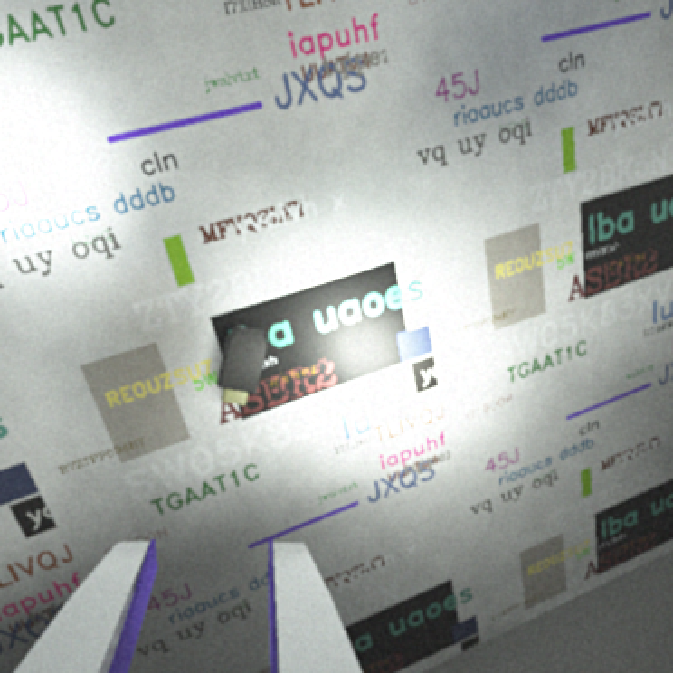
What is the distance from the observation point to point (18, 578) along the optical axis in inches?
6.86

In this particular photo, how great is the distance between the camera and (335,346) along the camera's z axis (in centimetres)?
21.3

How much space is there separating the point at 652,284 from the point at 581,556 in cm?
19.2

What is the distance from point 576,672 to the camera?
285 millimetres

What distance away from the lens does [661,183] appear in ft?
0.889

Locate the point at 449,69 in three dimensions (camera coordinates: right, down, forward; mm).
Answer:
(50, -126, 206)

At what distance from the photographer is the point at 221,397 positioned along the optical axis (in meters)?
0.190

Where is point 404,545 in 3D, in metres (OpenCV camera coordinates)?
(0.038, 0.129, 0.260)

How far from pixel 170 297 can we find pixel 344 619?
0.734 ft

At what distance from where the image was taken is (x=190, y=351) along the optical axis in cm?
18.5

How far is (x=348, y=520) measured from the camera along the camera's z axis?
9.46 inches

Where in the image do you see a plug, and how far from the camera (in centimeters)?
(241, 364), 18.8 centimeters

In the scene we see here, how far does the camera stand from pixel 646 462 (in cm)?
32.4

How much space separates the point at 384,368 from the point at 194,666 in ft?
0.667

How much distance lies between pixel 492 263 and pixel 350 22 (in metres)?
0.136
